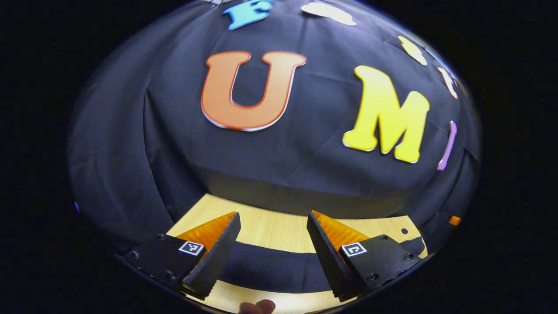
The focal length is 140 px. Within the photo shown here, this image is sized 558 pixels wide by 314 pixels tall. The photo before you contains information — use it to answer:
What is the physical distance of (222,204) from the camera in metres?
0.500

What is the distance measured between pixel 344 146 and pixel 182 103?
0.540 meters

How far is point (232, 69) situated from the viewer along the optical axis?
0.322 meters

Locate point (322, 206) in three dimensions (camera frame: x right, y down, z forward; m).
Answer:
(0.162, 0.194, 0.467)

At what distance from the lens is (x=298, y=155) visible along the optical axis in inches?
15.43

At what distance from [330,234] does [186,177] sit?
576mm

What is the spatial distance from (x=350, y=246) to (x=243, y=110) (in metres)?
0.398

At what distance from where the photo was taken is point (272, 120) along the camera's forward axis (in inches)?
14.46

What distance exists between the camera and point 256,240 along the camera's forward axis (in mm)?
377

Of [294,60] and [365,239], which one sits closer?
[365,239]

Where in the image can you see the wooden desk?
(279, 229)

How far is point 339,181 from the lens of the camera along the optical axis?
406 millimetres

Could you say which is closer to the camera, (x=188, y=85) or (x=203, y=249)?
(x=203, y=249)

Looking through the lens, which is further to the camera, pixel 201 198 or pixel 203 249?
pixel 201 198

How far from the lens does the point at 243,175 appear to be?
0.426 metres

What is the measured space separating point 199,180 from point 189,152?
13.9 centimetres

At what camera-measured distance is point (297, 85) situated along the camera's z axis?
0.330 metres

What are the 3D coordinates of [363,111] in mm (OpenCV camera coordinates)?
(248, -157, 328)
